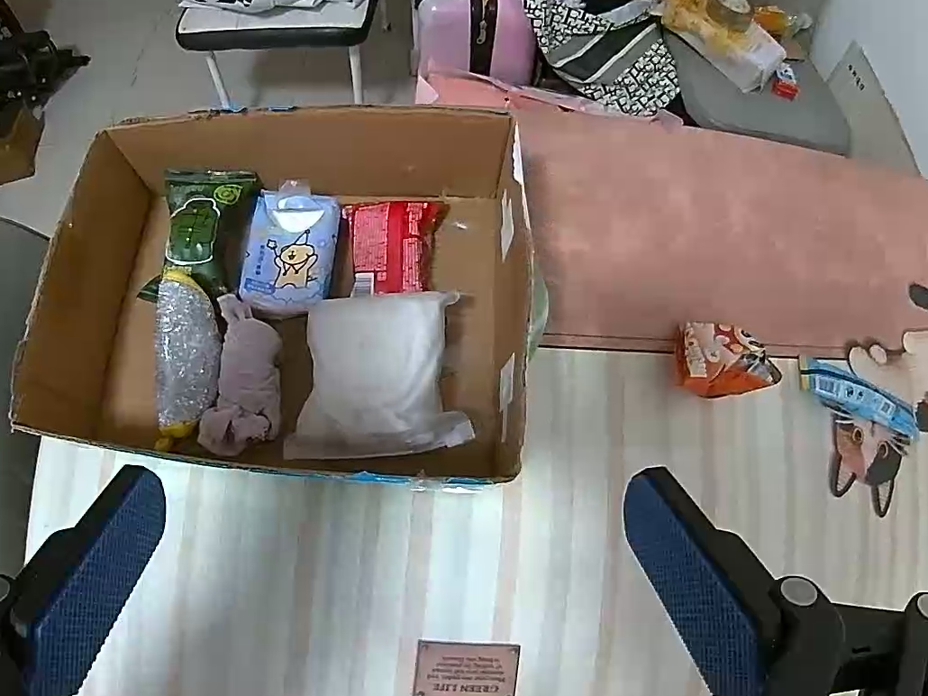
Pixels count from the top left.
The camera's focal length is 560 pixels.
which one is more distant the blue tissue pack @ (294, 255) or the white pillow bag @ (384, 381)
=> blue tissue pack
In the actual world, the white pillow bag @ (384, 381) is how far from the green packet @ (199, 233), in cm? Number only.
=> 19.0
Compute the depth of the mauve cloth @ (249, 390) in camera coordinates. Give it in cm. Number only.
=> 37.7
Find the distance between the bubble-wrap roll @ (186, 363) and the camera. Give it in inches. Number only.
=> 15.0
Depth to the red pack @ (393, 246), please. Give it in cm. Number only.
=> 41.0
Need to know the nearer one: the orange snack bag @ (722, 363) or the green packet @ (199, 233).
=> orange snack bag
